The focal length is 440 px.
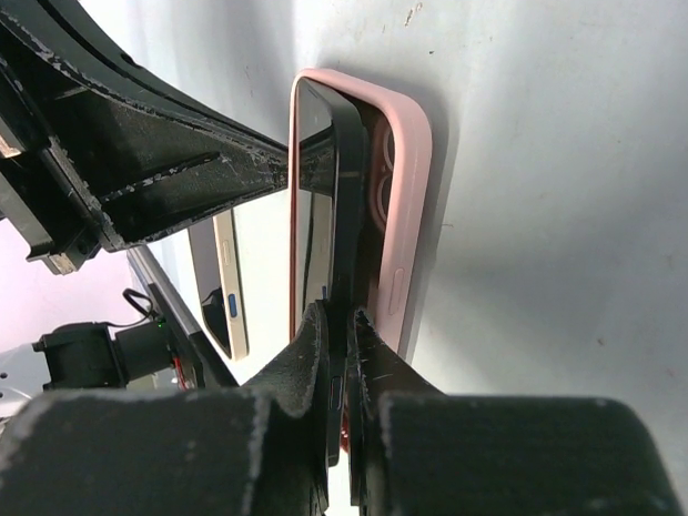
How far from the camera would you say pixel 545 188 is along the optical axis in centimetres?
10.2

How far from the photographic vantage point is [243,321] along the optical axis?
31.6cm

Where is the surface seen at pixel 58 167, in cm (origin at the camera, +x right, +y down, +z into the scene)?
(-10.4, -3.3, 15.6)

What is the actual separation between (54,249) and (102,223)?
0.019 m

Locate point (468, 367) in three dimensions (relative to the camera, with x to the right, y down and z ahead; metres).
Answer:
(0.040, 0.035, 0.138)

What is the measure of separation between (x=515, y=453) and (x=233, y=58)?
240 millimetres

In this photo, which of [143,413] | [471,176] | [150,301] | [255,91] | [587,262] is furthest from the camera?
[150,301]

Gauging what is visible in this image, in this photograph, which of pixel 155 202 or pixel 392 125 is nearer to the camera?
pixel 392 125

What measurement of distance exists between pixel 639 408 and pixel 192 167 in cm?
16.2

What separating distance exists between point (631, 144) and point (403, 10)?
0.247 feet

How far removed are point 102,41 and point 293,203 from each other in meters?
0.099

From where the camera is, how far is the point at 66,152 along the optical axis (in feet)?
0.507

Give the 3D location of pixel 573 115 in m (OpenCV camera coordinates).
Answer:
(0.050, -0.031, 0.093)

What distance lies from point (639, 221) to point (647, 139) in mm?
16

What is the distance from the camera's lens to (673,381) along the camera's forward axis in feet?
0.291

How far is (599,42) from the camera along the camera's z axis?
0.086 metres

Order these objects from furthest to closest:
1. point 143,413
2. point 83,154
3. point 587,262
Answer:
1. point 83,154
2. point 587,262
3. point 143,413

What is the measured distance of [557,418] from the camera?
0.033 metres

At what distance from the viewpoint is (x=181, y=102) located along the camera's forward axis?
167 mm

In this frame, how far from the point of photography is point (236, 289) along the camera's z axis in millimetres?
301

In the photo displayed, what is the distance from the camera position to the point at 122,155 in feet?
0.532

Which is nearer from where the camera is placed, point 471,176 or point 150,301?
point 471,176

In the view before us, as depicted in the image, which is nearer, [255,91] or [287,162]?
[287,162]
